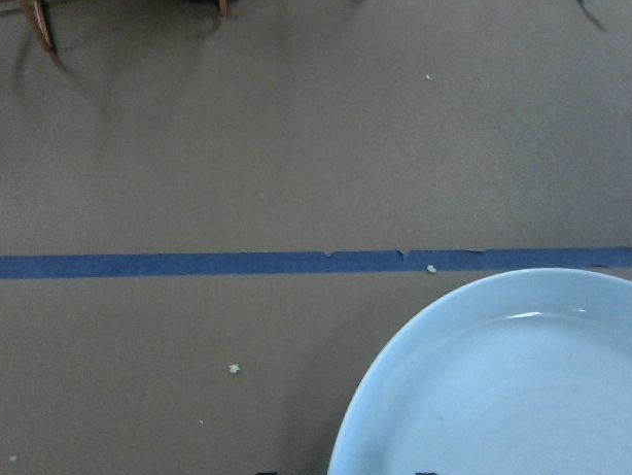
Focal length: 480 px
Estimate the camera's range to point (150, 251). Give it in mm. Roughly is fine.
195

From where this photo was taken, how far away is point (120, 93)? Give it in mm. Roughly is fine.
229

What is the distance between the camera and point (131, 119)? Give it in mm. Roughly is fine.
223

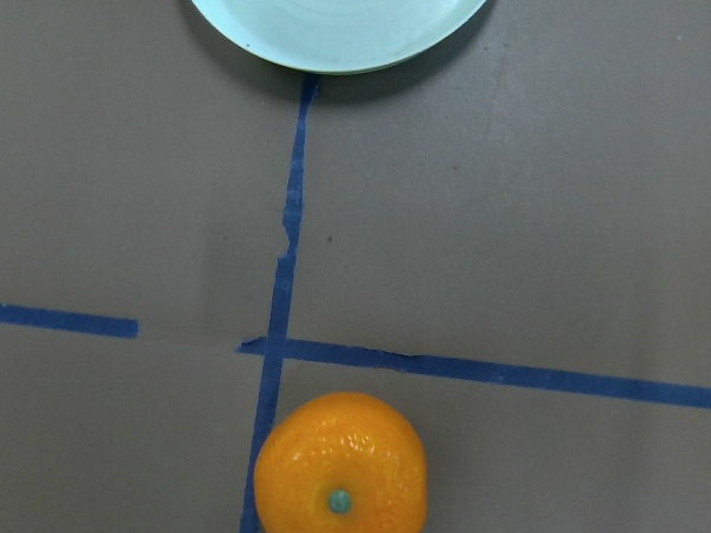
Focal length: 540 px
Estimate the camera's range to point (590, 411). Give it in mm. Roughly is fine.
262

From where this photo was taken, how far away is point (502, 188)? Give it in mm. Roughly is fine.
278

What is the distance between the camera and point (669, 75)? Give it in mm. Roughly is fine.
279

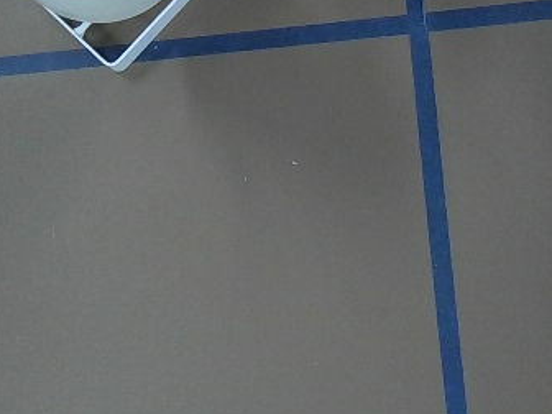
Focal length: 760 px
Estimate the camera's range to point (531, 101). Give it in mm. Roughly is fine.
373

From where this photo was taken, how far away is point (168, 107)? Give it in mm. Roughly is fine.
385

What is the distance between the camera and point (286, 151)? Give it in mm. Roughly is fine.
381

